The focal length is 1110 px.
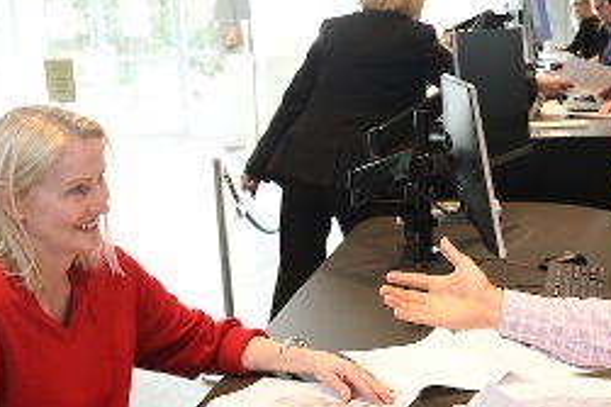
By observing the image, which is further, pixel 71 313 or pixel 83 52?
pixel 83 52

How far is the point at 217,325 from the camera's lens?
210cm

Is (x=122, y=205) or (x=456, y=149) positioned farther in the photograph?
(x=122, y=205)

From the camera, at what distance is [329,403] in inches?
69.3

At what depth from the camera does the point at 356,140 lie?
157 inches

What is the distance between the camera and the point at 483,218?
2.70m

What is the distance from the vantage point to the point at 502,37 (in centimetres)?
353

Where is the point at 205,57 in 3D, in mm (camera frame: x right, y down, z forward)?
(-1345, -1969, 15609)

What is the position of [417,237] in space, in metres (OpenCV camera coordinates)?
(0.30, 0.09, 2.93)

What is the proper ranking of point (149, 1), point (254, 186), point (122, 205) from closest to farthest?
point (254, 186), point (122, 205), point (149, 1)

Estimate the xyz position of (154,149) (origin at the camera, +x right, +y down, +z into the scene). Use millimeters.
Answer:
(-1880, -652, 14263)

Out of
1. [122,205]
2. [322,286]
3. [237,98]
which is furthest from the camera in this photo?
[237,98]

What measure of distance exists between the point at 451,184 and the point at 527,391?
1.35m

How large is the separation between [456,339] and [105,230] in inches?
26.6

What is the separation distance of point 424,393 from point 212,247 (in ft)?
19.1

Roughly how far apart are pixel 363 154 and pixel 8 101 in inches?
526

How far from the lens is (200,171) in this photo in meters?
11.9

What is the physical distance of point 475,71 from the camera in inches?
138

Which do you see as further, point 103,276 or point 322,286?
point 322,286

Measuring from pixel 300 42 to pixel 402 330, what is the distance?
43.5 ft

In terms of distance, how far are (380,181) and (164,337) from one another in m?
0.94

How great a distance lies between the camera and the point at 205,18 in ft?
52.7

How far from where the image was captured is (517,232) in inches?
127
